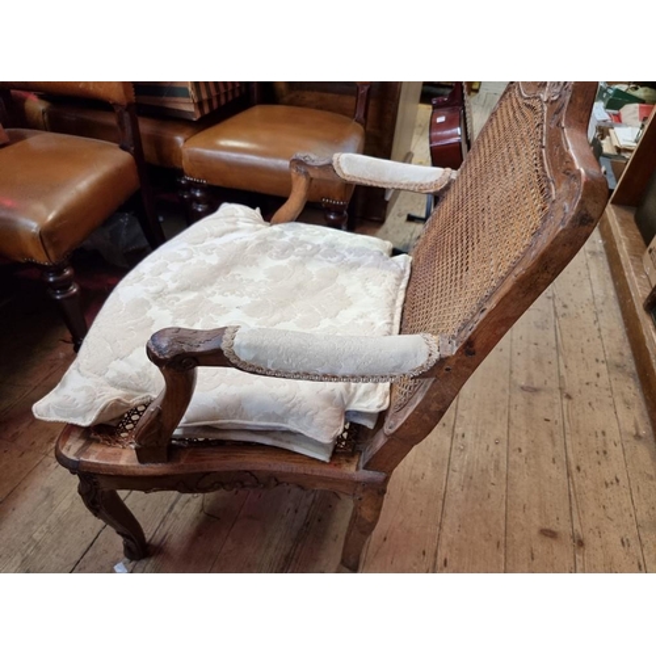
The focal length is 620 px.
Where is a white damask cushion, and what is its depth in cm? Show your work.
Location: (246, 297)
Edges: (36, 404), (406, 284)
Apparent span = sqrt((406 - 36)^2 + (404 - 284)^2) = 389 px
Actual span: about 57.2 cm
Depth = focal length * actual span / apparent span = 620 * 57.2 / 389 = 91.2 cm
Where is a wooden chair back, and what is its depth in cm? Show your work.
Location: (495, 246)
Edges: (382, 469), (576, 83)
Apparent span = sqrt((576 - 382)^2 + (469 - 83)^2) = 432 px
Actual span: about 50.0 cm
Depth = focal length * actual span / apparent span = 620 * 50.0 / 432 = 71.8 cm
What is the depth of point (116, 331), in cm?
86.2
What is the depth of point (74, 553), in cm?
104.3
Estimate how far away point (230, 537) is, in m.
1.09
